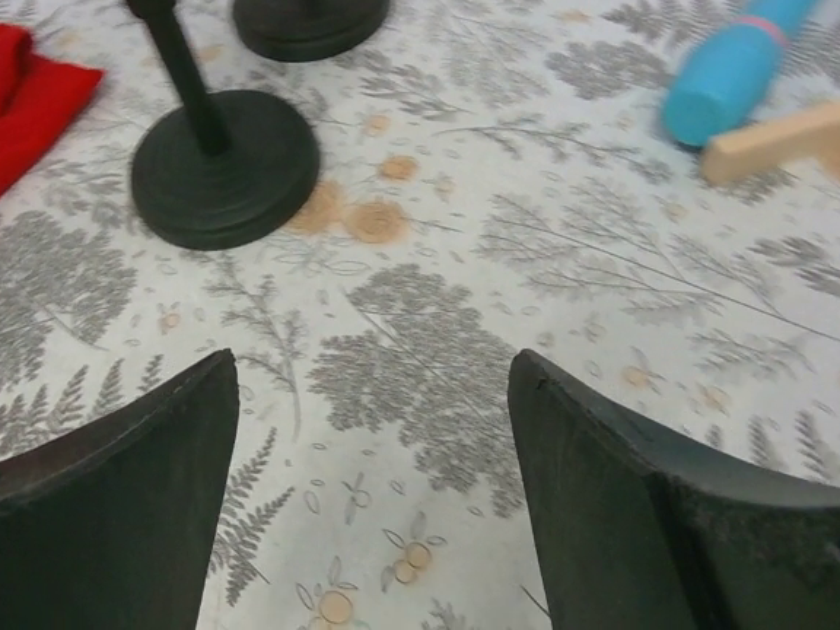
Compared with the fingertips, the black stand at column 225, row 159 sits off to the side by 8 cm to the left.
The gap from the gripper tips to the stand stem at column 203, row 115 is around 22 cm.
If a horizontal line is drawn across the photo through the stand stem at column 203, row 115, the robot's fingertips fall below it.
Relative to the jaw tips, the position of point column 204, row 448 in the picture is lower.
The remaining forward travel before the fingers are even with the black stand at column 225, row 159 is 19 cm.
